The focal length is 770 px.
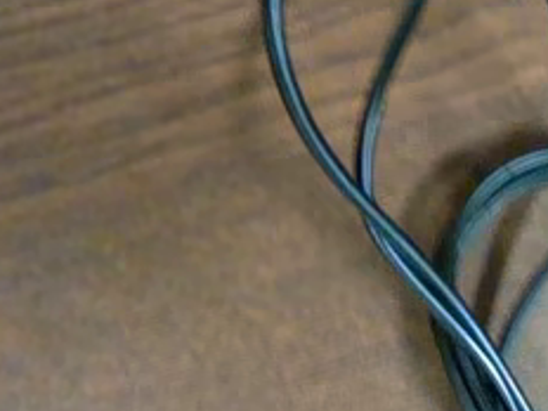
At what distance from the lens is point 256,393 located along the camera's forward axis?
17.4cm

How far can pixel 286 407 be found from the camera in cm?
17.3

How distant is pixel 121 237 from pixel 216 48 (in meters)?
0.045

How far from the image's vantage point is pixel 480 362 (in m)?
0.158

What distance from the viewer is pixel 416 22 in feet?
0.556

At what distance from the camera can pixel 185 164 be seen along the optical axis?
0.174 meters

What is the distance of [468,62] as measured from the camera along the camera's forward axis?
169 millimetres

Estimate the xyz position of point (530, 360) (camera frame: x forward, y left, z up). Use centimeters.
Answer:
(16.8, -5.9, -3.5)

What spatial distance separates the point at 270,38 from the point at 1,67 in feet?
0.185

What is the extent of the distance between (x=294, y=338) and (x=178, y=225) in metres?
0.035

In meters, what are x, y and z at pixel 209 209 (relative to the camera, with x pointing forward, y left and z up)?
(0.174, 0.013, -0.001)

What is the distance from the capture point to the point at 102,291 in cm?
17.6

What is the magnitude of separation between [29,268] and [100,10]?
0.057 m

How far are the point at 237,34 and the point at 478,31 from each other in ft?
0.171

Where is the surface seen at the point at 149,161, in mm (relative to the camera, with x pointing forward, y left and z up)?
(175, 25, 9)

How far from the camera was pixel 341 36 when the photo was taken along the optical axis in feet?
0.562

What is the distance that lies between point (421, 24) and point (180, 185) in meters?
0.063

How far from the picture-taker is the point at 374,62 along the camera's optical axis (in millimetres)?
171
